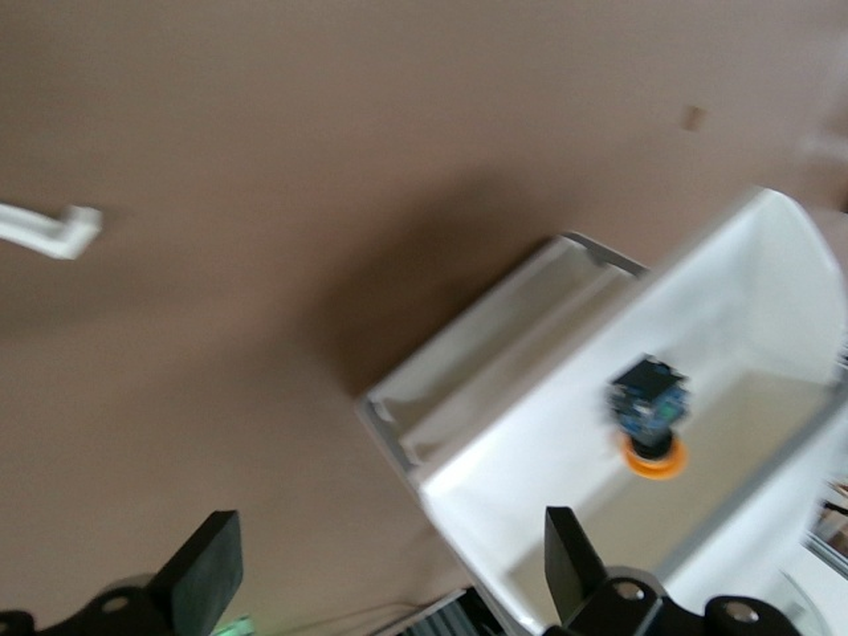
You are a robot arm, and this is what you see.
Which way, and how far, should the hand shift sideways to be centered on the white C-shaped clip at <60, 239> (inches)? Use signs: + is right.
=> -7.6
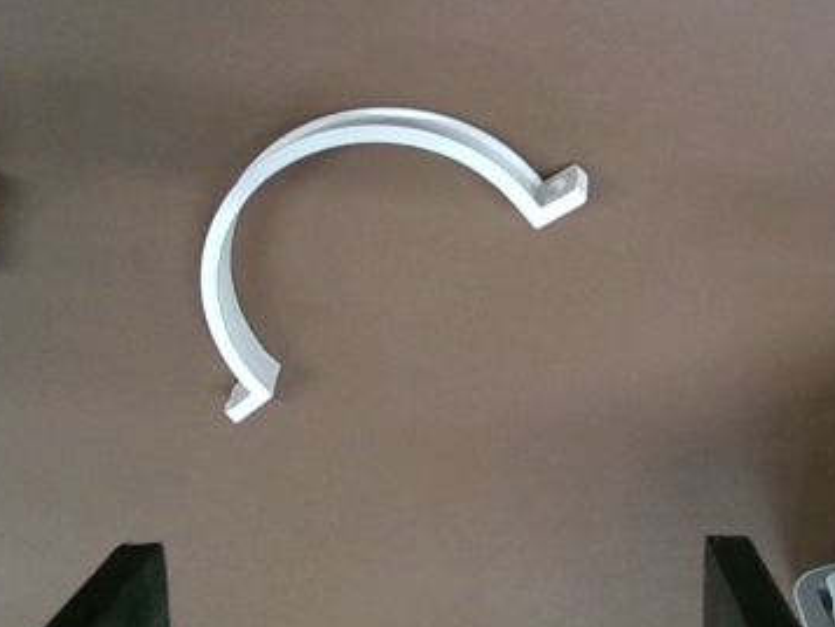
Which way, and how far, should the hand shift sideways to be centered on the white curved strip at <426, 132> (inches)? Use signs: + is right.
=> -0.7
